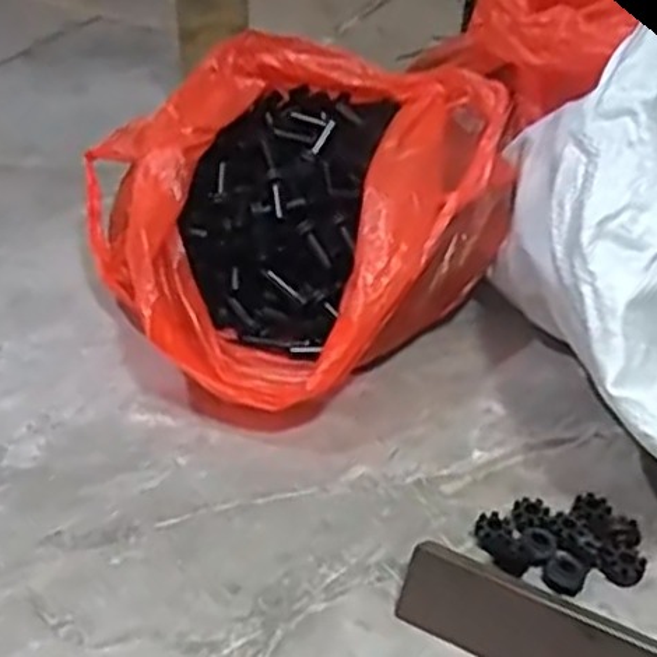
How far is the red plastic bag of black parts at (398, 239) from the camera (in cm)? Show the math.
Opposite edges: (86, 215), (511, 215)
Physical size ≈ 29.6 cm
Apparent size = 511 - 86 = 425 px
Focal length ≈ 870 px
Distance = focal length × physical size / apparent size = 870 × 29.6 / 425 = 60.6 cm
